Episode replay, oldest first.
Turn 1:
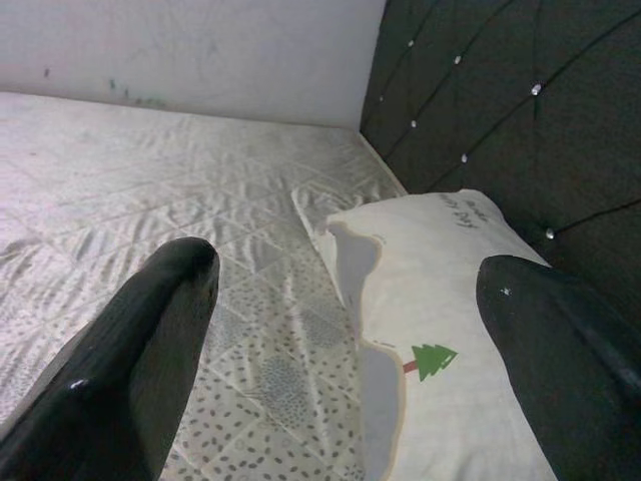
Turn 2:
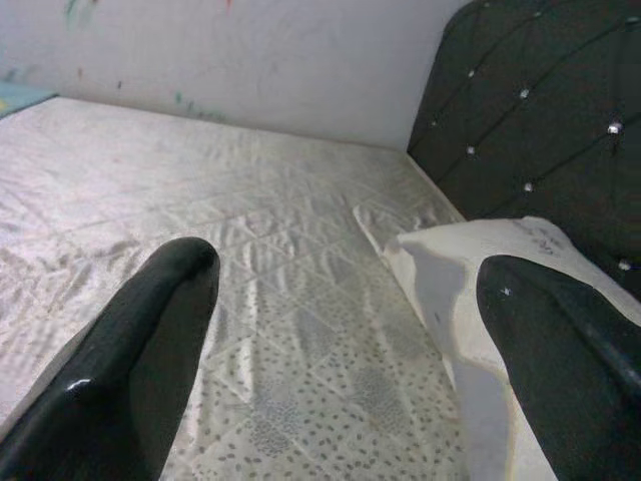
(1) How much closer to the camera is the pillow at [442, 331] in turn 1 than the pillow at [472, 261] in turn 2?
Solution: 7.7 inches
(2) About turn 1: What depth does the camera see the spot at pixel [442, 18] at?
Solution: ~37.5 inches
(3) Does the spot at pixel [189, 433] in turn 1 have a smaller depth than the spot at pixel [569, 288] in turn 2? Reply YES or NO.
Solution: NO
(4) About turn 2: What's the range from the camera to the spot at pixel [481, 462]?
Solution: ~17.4 inches
